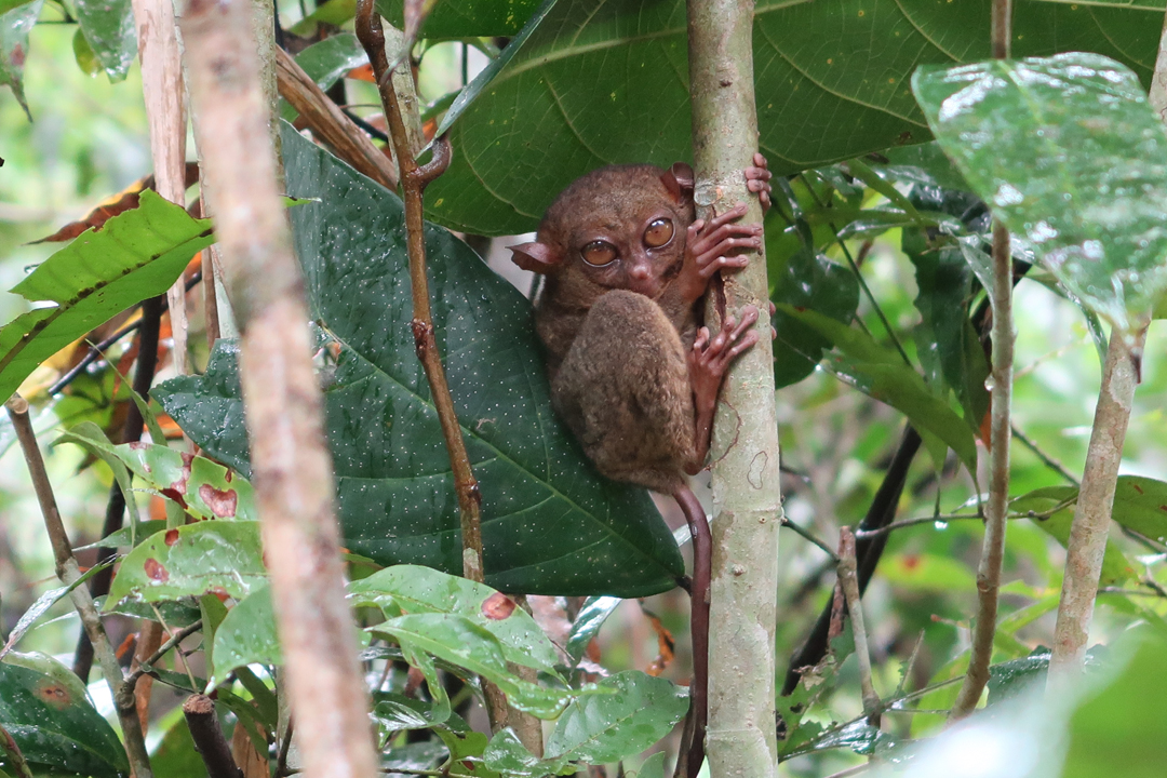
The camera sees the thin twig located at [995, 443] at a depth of 39.2 centimeters.
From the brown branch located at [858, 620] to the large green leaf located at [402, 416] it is 15.1 centimeters.
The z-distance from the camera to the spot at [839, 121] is 48.0 centimeters.
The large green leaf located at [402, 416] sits 43.8 centimeters from the camera.
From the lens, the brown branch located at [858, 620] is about 46.7 centimeters away.
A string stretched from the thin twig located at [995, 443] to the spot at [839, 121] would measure 13.3 centimeters.
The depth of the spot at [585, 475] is 46.2 centimeters.
